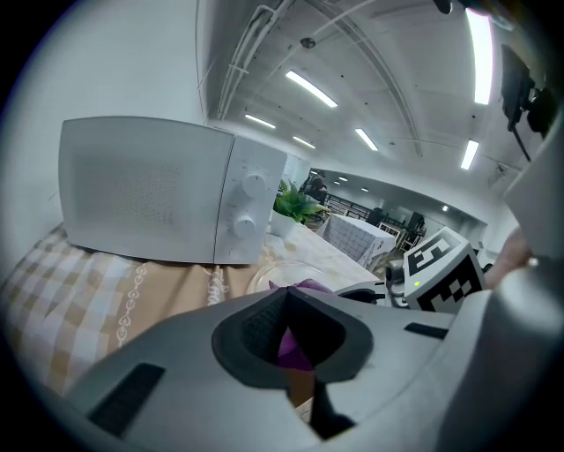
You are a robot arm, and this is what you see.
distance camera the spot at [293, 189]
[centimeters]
Approx. 42 cm.
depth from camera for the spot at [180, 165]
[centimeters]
Approx. 16 cm.
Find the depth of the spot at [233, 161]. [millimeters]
Approx. 190 mm.
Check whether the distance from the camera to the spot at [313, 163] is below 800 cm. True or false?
True.
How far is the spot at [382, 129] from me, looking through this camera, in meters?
Approx. 2.83 m.
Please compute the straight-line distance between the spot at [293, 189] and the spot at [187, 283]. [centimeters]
Approx. 38 cm.
